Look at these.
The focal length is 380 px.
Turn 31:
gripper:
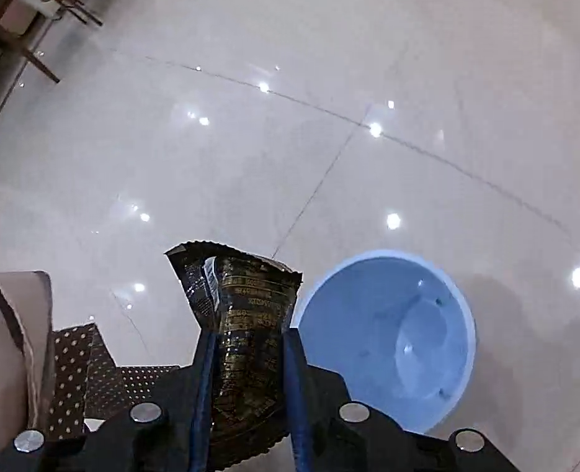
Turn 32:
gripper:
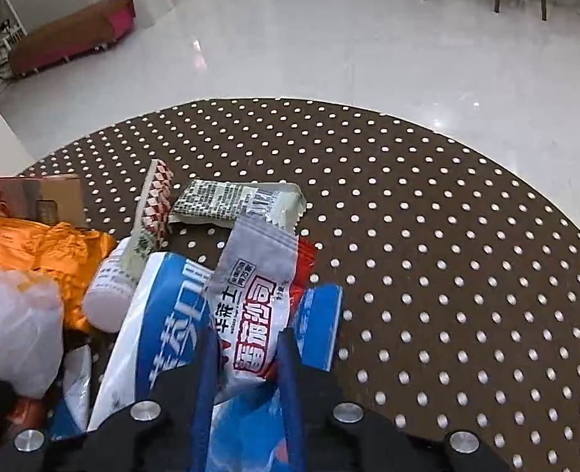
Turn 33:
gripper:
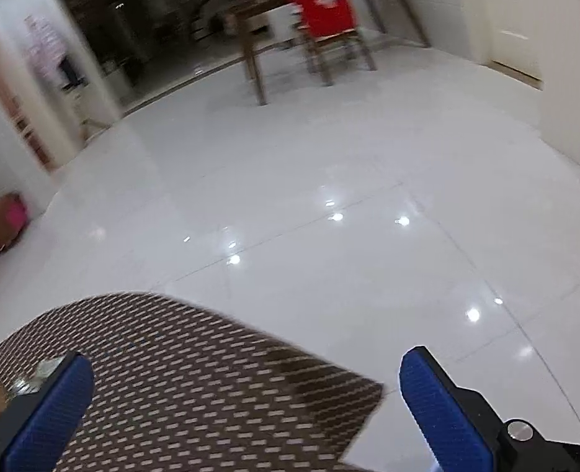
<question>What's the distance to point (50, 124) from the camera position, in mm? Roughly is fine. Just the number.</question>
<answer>3270</answer>
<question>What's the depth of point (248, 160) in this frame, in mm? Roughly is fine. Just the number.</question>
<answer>2081</answer>
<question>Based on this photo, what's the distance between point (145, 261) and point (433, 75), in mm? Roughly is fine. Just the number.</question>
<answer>2065</answer>
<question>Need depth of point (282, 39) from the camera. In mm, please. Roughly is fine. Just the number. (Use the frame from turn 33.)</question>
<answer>3792</answer>
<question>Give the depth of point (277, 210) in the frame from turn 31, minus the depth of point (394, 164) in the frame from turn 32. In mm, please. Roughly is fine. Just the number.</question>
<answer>723</answer>
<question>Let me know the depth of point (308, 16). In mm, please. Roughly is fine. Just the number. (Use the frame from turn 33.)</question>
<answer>2247</answer>
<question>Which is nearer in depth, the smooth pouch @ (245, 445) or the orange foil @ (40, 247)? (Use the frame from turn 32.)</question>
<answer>smooth pouch</answer>
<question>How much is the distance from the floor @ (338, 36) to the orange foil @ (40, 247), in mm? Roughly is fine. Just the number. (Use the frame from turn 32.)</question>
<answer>1990</answer>
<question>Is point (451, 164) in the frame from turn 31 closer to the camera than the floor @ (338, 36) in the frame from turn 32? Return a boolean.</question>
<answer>true</answer>
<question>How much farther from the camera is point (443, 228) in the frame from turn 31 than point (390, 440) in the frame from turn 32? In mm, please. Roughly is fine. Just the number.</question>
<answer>641</answer>
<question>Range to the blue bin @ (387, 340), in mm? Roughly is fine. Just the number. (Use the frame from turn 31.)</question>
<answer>675</answer>
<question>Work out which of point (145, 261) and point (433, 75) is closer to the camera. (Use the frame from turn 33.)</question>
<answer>point (145, 261)</answer>
